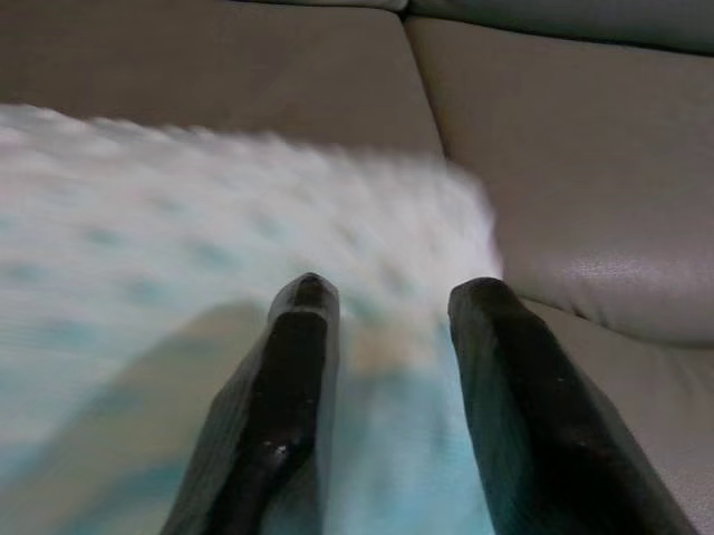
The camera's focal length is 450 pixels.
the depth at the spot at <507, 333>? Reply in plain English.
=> That's 0.074 m.
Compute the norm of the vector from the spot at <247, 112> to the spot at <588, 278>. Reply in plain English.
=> Around 0.248 m.
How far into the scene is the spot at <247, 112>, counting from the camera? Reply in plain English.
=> Its depth is about 0.300 m.
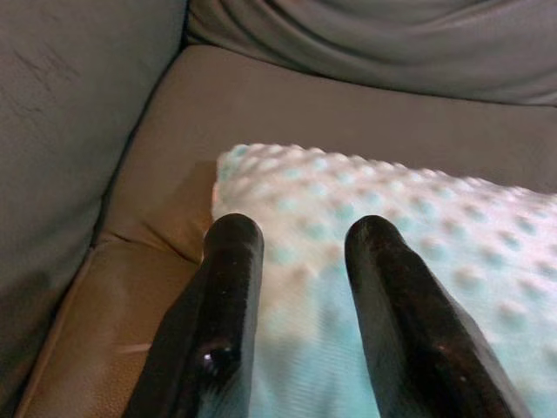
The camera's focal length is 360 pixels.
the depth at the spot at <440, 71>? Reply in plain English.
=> That's 0.429 m.
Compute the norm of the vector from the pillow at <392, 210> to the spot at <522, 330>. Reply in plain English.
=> Around 0.071 m.
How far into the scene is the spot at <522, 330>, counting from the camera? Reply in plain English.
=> Its depth is about 0.127 m.
